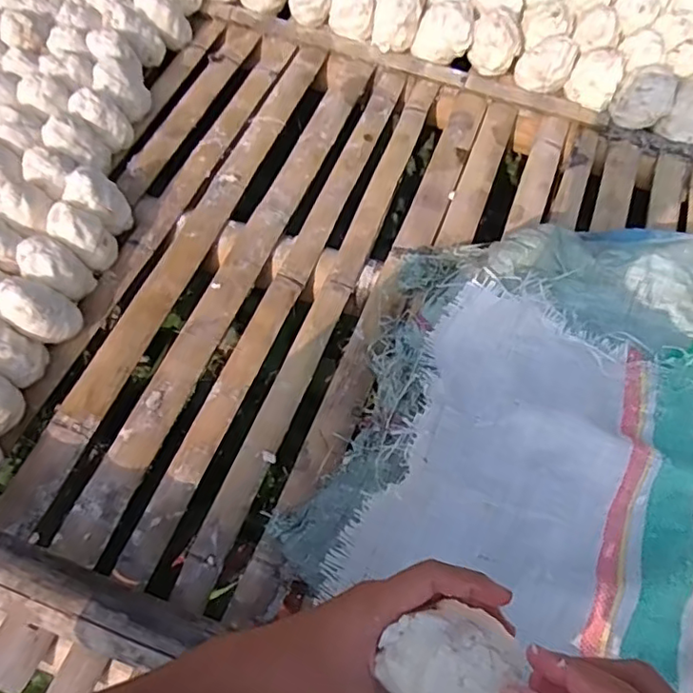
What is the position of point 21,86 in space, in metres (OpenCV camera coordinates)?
(-0.435, -0.347, 0.776)

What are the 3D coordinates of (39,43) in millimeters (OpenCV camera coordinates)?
(-443, -436, 838)

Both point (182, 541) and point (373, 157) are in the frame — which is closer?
point (182, 541)

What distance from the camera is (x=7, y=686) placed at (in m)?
0.51

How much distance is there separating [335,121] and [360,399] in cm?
47.9

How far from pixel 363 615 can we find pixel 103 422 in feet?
1.44

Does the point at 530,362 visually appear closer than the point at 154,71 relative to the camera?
Yes

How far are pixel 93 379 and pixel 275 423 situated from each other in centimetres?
21.7

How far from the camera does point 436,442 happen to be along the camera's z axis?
2.122 ft

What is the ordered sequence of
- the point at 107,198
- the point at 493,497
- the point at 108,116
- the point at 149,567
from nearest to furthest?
the point at 149,567
the point at 493,497
the point at 107,198
the point at 108,116

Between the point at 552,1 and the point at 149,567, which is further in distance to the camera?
the point at 552,1

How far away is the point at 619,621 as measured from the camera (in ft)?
1.95

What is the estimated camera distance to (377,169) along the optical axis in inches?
35.44

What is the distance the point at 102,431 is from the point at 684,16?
1.10 metres

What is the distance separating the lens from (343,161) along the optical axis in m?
0.90

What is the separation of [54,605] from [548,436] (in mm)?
542

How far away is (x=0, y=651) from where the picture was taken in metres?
0.52

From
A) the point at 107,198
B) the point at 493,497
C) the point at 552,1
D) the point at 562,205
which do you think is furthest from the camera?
the point at 552,1

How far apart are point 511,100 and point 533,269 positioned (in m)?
0.41

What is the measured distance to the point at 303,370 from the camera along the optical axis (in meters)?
0.72

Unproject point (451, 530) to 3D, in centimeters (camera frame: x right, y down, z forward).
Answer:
(11.4, 20.1, 63.4)

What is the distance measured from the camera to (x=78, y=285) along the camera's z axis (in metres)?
0.70

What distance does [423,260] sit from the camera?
785 mm
